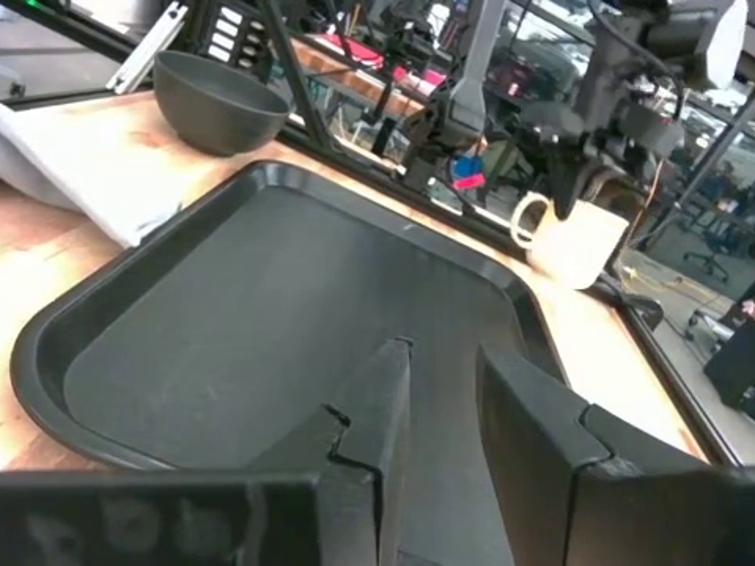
lateral move to align with the tray near (x=195, y=346) ... 135 millimeters to the left
remaining stroke from the gripper tips to the tray near (x=195, y=346) ... 179 millimeters
